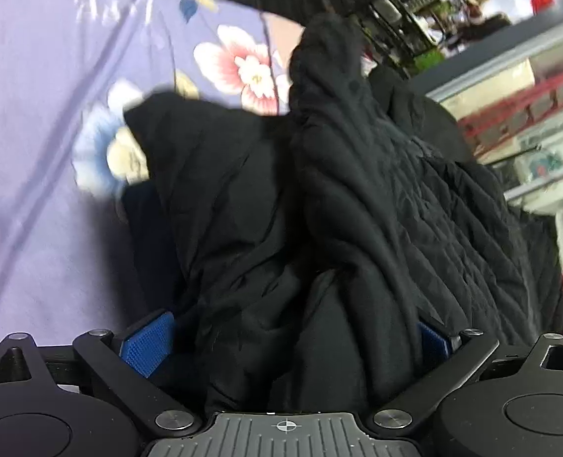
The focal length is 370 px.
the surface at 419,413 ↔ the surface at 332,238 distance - 70 mm
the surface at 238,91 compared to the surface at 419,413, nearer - The surface at 419,413
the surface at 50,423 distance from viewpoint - 52 mm
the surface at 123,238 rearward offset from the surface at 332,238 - 95 mm
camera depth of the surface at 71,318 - 177 mm
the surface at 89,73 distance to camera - 237 mm
